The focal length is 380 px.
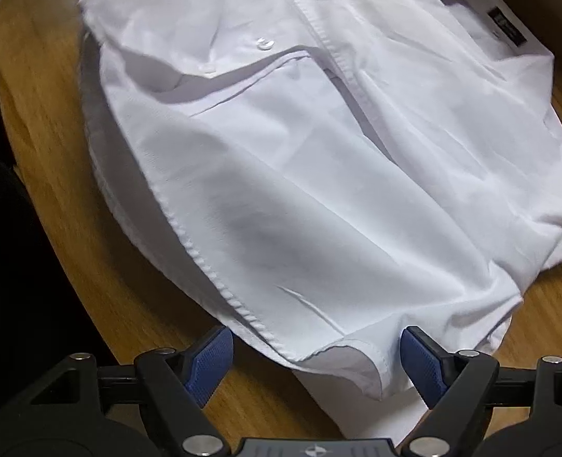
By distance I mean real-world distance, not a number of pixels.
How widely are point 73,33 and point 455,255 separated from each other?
0.355 m

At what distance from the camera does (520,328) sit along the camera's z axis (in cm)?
26.3

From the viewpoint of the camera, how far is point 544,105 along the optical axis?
32.9 cm

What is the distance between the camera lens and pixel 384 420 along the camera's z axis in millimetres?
192

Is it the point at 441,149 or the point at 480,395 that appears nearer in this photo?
the point at 480,395

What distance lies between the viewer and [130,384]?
0.264 feet

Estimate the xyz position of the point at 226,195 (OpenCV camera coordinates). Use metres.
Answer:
(-0.024, -0.014, 0.169)

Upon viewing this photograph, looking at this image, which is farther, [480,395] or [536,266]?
[536,266]

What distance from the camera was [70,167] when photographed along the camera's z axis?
0.811 ft

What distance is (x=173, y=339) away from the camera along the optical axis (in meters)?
0.227

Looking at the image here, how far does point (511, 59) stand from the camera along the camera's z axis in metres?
0.337

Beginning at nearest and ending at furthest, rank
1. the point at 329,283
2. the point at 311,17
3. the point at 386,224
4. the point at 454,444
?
the point at 454,444, the point at 329,283, the point at 386,224, the point at 311,17

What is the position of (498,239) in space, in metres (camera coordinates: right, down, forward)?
(0.151, 0.007, 0.239)

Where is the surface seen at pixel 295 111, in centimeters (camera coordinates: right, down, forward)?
(0.8, -7.6, 24.3)

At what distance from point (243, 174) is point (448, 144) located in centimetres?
19.2

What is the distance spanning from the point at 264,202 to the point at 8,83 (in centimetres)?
27.4

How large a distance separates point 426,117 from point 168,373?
0.918 ft

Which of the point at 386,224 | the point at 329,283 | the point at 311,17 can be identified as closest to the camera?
the point at 329,283

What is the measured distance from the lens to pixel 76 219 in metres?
0.238

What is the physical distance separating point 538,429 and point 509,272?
0.213 metres

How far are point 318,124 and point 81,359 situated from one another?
197 mm

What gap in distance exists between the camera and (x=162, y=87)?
0.206 m
